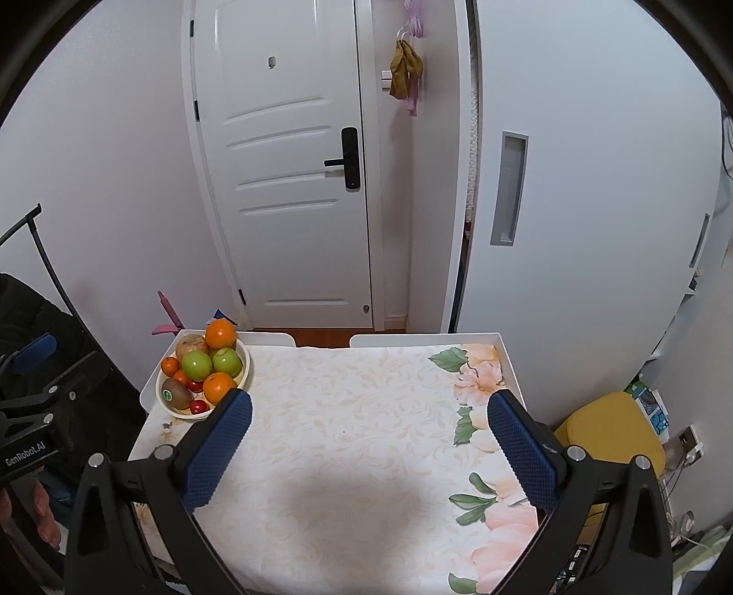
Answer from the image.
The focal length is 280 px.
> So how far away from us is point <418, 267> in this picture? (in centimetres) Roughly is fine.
97 centimetres.
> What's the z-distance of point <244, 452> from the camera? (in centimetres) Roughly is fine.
35 centimetres.
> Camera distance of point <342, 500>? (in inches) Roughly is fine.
12 inches.
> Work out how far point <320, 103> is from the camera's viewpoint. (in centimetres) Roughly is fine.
90 centimetres.
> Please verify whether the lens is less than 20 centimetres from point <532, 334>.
No.
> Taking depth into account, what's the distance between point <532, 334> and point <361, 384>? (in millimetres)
420 millimetres.
